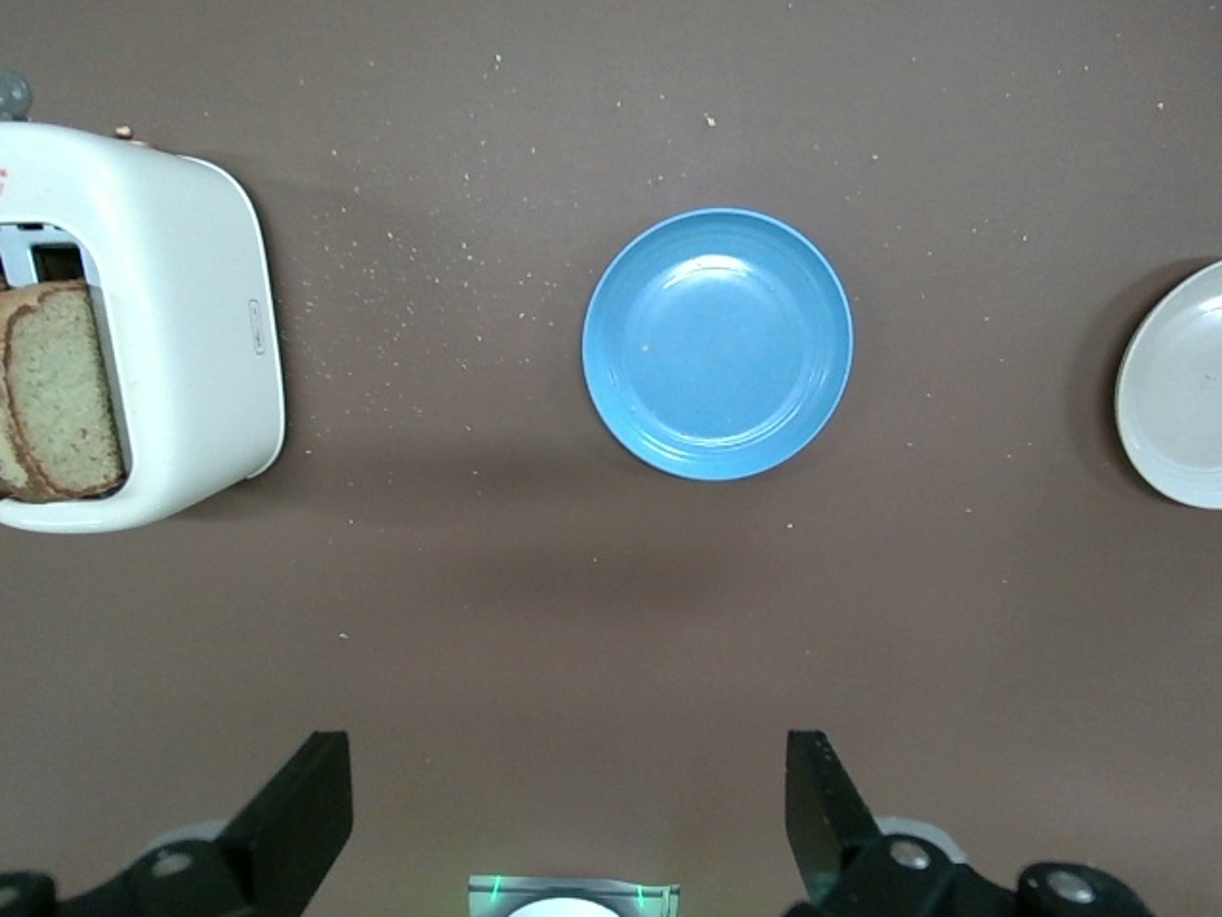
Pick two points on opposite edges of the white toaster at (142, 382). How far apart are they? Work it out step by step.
Actual span ~ 21.9 cm
Edge pixels: (142, 146), (142, 524)
Apparent span = 524 - 146 = 378 px
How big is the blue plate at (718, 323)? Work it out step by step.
Actual span ~ 19.8 cm
Edge pixels: (583, 344), (852, 344)
Apparent span = 852 - 583 = 269 px
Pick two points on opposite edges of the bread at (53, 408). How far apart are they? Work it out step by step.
Actual span ~ 10.5 cm
Edge pixels: (38, 286), (65, 498)
Apparent span = sqrt((65 - 38)**2 + (498 - 286)**2) = 214 px
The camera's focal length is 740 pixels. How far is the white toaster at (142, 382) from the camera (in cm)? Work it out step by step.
Distance = focal length * actual span / apparent span = 740 * 21.9 / 378 = 42.9 cm
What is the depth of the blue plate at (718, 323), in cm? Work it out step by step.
Distance = focal length * actual span / apparent span = 740 * 19.8 / 269 = 54.5 cm
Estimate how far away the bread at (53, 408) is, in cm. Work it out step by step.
Distance = focal length * actual span / apparent span = 740 * 10.5 / 214 = 36.3 cm
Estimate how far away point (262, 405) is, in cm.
51.8
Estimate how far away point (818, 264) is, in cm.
52.9
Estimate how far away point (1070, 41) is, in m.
0.52
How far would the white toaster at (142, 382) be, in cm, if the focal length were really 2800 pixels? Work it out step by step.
Distance = focal length * actual span / apparent span = 2800 * 21.9 / 378 = 162.2 cm
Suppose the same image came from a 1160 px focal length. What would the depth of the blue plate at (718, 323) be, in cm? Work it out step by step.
Distance = focal length * actual span / apparent span = 1160 * 19.8 / 269 = 85.4 cm
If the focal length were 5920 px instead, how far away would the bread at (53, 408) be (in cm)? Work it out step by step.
Distance = focal length * actual span / apparent span = 5920 * 10.5 / 214 = 290.5 cm
